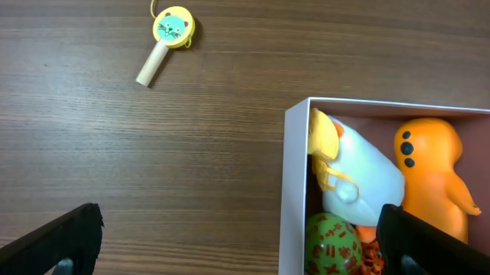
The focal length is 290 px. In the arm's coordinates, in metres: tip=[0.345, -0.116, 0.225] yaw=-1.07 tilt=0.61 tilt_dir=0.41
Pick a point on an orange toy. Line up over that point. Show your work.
Orange toy: pixel (439, 201)
Where the gripper would land: (227, 177)
Error right in the picture: about 0.207 m
Error up in the picture: about -0.020 m
Picture right, in the arm's axes = (cos(yaw), sin(yaw)) = (cos(-1.07), sin(-1.07)) = (0.480, -0.877)
Picture up, in the arm's axes = (-sin(yaw), cos(yaw)) = (0.877, 0.480)
Move = error right * picture right + error up * picture up = 0.207 * (0.480, -0.877) + (-0.020) * (0.877, 0.480) = (0.082, -0.191) m
Target = tip + move = (0.345, -0.116) + (0.082, -0.191) = (0.427, -0.307) m
Distance to move = sqrt(0.082^2 + (-0.191)^2) = 0.208 m
Already lined up (within 0.02 m)? 0.208 >= 0.02, so no
